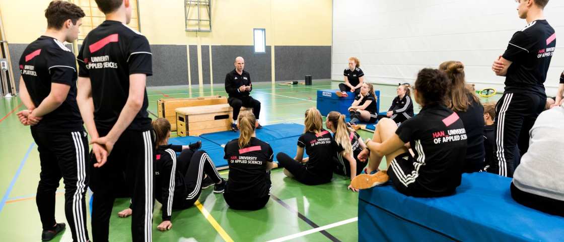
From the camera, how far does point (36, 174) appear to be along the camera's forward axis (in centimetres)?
453

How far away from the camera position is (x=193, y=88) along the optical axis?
15969 mm

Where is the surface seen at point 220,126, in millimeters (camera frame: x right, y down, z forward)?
(-1157, 109, 6773)

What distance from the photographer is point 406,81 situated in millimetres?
15781

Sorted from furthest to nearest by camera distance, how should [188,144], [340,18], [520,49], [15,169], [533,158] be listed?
[340,18], [188,144], [15,169], [520,49], [533,158]

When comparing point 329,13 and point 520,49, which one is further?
point 329,13

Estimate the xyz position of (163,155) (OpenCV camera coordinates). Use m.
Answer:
(-1.00, 0.29, 3.06)

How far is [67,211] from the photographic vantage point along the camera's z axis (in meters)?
2.27

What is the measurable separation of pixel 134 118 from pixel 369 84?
6327 millimetres

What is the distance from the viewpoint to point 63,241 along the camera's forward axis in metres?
2.84

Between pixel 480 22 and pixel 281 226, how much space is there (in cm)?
1257

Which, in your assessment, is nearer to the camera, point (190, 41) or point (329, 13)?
point (190, 41)

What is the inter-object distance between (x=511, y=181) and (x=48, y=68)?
3.17 m

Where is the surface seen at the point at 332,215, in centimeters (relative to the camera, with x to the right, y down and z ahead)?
(46, 86, 330)

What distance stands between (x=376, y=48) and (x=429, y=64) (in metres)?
2.99

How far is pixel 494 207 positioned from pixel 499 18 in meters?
12.3

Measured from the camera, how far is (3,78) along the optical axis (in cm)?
1196

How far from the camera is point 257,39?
17875mm

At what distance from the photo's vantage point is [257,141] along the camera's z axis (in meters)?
3.37

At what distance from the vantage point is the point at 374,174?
2502mm

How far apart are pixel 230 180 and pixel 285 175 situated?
1.13 metres

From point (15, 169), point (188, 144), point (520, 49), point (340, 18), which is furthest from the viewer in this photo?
point (340, 18)
